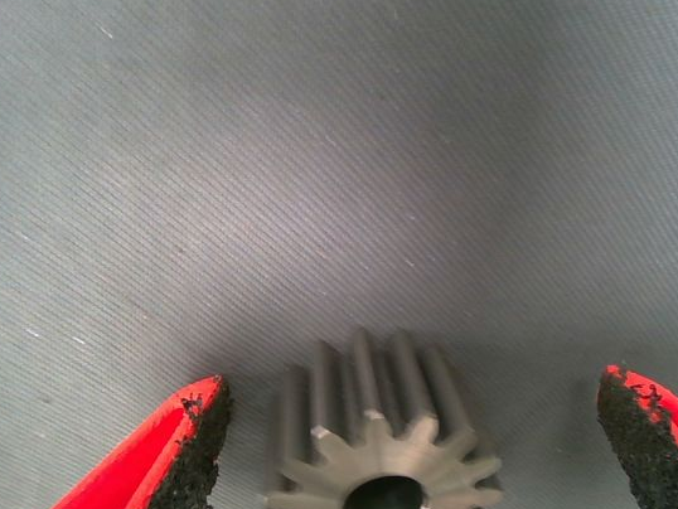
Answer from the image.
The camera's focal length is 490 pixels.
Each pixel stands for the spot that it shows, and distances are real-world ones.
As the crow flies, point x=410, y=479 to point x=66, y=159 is 81 millimeters.
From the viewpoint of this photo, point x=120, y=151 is 80 millimeters away.
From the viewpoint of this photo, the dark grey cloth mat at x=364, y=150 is 82 millimeters away.
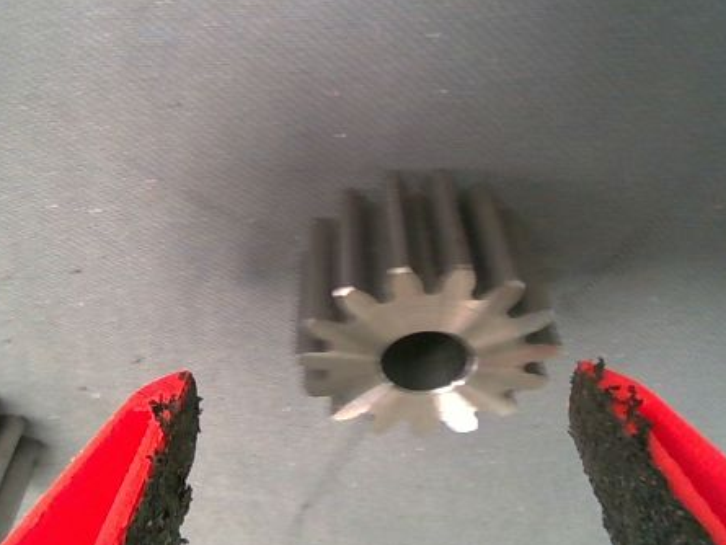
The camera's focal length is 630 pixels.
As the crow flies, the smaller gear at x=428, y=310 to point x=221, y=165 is 42 millimeters.
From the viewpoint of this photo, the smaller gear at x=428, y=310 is 94 millimeters away.
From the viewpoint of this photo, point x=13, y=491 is 145 millimeters away.
